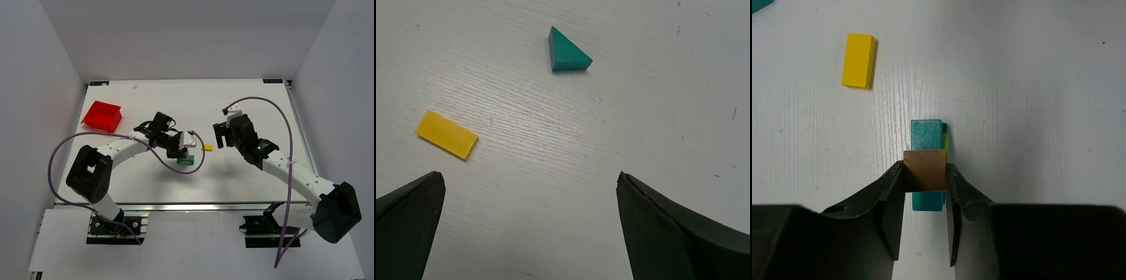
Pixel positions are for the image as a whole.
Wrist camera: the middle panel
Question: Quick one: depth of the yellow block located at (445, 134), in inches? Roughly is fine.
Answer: about 11 inches

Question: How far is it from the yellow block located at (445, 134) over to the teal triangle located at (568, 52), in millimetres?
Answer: about 132 millimetres

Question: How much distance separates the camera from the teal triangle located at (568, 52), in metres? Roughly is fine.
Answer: about 0.29 metres

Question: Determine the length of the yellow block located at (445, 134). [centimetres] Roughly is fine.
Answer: about 5 centimetres

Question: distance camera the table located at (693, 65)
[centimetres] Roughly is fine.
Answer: about 33 centimetres

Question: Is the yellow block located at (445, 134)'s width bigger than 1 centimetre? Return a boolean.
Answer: true

